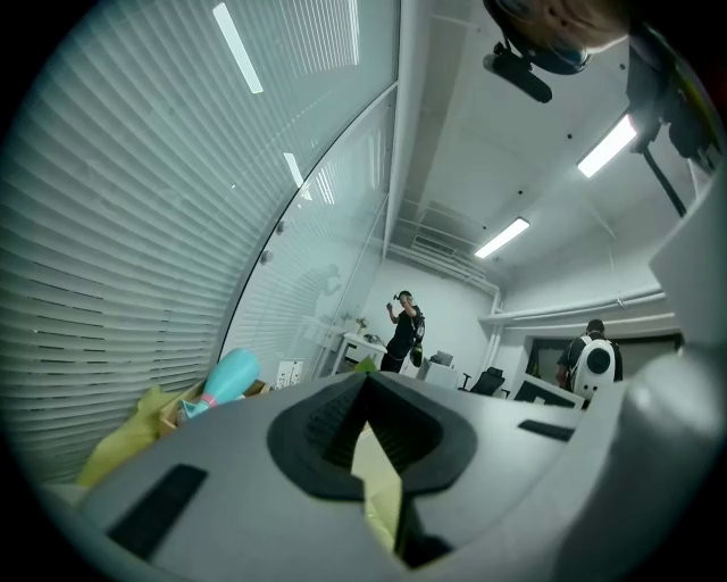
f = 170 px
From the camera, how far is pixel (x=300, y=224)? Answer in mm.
about 538 mm
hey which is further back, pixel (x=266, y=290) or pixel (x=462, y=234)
pixel (x=462, y=234)
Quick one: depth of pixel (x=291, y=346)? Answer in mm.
about 802 mm
